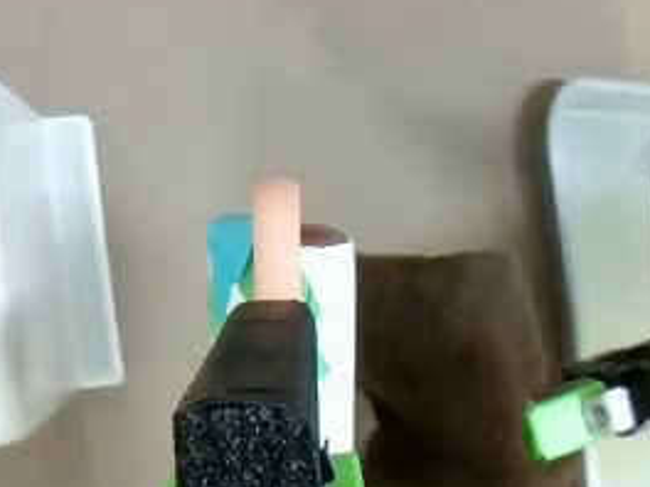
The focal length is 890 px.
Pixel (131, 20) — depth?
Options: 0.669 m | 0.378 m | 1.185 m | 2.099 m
0.378 m
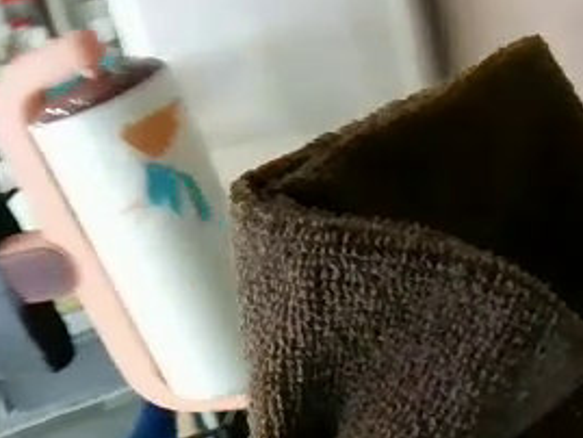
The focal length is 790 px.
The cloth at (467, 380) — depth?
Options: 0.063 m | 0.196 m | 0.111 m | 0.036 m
0.111 m
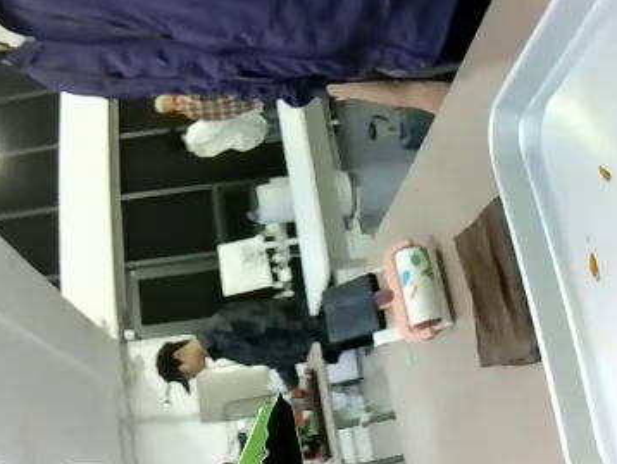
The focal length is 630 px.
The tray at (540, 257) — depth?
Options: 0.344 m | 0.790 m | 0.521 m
0.521 m
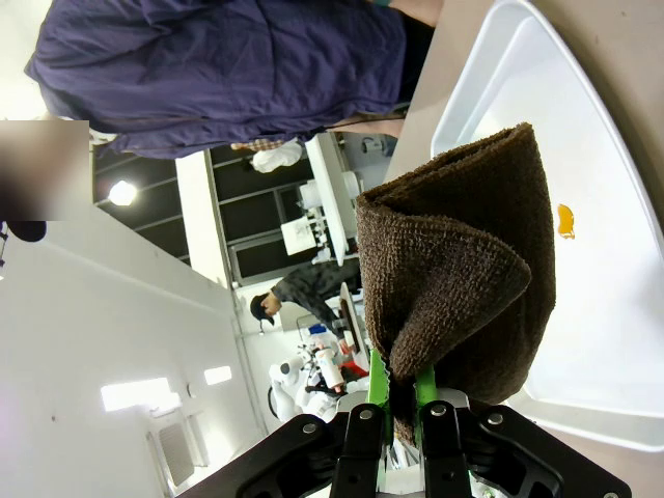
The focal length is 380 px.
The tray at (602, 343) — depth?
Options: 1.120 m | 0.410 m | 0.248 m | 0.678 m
0.248 m
